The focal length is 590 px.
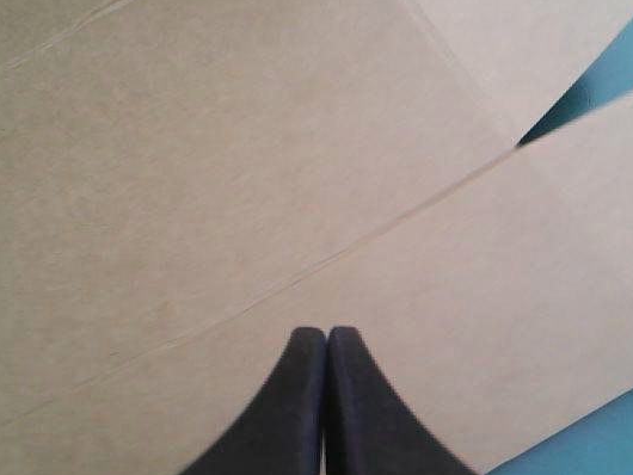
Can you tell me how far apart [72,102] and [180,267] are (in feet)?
0.331

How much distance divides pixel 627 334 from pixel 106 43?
0.862ft

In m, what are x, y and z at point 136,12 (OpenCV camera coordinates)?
(-0.088, -0.111, 0.289)

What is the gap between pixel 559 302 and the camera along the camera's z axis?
233mm

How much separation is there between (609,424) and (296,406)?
166 millimetres

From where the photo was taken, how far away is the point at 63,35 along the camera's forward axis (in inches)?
11.40

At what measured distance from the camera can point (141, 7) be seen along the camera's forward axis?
11.37 inches

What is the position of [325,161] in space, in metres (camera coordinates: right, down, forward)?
(0.004, -0.034, 0.263)

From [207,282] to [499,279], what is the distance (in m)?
0.121

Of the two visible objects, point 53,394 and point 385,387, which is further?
point 53,394

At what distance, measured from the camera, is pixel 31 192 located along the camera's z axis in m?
0.273

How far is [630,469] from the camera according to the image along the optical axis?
204 mm

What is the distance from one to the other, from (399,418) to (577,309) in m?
0.171

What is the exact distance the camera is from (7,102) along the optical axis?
286 millimetres

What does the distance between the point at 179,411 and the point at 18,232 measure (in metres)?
0.113

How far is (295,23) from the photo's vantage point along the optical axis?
0.281m

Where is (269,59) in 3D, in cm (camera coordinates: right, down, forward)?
(-2.2, -8.5, 27.8)

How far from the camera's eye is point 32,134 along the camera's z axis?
0.281m

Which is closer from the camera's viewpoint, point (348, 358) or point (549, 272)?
point (348, 358)

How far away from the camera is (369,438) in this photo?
0.262 feet

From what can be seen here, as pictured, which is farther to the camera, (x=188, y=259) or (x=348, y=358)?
(x=188, y=259)
